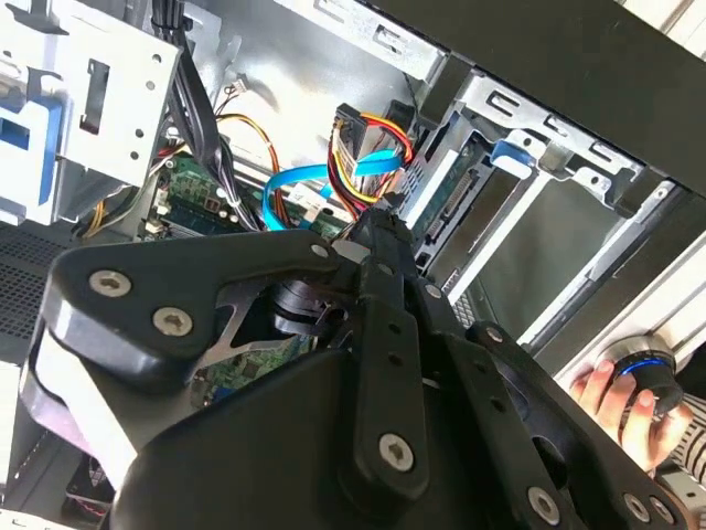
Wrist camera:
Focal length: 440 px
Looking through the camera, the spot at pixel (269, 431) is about 0.064 m away.
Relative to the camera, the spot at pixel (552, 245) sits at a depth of 0.263 m.
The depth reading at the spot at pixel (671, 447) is 0.433 m.
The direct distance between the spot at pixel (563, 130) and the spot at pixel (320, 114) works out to 0.204 m.
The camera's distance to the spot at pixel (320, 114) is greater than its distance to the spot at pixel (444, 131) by 0.096 m.
